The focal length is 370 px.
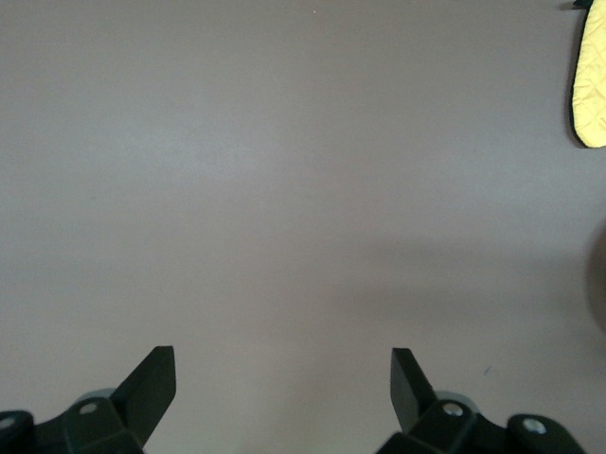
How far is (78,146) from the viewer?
622 mm

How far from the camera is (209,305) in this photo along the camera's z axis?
25.52 inches

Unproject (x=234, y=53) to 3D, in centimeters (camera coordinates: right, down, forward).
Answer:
(-11.8, -29.3, 60.2)

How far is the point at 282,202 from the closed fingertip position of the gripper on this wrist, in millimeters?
476

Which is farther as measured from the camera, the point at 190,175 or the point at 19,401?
the point at 19,401

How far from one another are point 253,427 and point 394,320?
326 millimetres

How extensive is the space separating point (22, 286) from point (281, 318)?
18.42 inches

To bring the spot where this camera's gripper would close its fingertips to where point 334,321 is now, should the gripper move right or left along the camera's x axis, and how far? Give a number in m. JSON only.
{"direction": "right", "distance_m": 0.061}

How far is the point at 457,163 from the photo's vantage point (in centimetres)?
61.5

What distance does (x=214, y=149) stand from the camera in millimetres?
619

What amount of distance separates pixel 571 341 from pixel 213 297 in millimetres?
639

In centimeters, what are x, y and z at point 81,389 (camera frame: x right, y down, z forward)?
(-41.3, 29.2, 67.0)

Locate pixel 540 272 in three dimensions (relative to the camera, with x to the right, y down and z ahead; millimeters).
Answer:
(407, 73, 633)

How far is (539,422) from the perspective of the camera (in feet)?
0.315

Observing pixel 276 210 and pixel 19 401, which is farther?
pixel 19 401

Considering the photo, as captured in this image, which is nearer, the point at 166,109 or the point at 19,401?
the point at 166,109

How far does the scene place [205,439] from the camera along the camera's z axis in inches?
26.62

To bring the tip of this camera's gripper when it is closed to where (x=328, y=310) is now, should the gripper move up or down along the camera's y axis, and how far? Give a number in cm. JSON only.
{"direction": "down", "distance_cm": 7.8}

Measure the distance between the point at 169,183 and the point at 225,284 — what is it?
0.653ft

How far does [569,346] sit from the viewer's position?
2.120 ft

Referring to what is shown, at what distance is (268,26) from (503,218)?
1.671 feet

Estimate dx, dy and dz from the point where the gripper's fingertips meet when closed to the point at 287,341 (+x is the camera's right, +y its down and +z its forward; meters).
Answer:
(-0.023, 0.135, 0.488)

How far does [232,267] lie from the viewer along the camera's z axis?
0.640 metres

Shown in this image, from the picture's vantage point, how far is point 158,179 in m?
0.626

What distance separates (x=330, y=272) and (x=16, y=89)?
2.022 feet
